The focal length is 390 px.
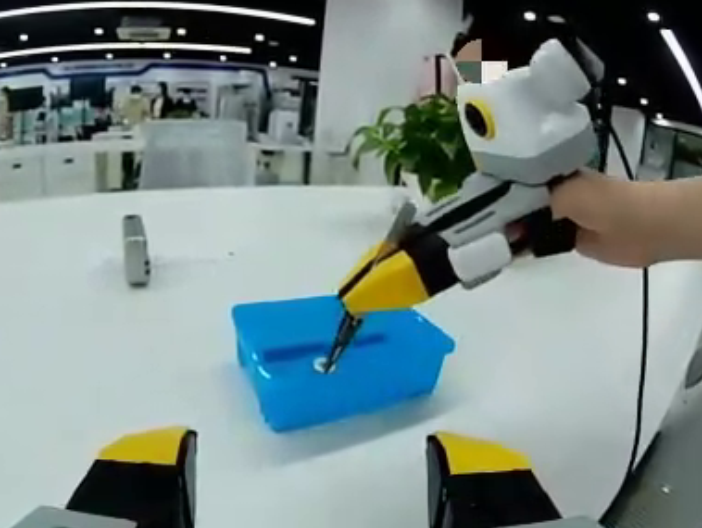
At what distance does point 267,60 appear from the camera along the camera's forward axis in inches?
183.17

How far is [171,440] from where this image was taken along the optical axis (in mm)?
90

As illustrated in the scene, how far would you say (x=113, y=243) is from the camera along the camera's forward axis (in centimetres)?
59.0

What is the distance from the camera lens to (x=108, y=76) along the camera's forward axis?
13.136 feet

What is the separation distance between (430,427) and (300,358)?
14.0cm

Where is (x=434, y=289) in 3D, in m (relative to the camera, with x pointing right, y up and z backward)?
(0.047, -0.015, -0.216)

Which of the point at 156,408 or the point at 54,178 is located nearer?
the point at 156,408

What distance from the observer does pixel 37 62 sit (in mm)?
3504

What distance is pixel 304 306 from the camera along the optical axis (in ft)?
1.227

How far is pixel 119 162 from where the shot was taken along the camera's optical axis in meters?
2.963

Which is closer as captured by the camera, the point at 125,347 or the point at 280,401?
the point at 280,401

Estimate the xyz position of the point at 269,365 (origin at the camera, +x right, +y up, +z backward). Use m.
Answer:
(-0.074, -0.095, -0.348)

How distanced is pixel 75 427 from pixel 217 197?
33.52 inches

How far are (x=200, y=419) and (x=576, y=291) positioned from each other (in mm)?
632

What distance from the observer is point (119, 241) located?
1.971 feet

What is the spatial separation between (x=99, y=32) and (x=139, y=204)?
16.359 feet

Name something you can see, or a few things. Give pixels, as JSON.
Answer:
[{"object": "container", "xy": [347, 364]}]

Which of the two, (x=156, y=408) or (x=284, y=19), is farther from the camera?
(x=284, y=19)
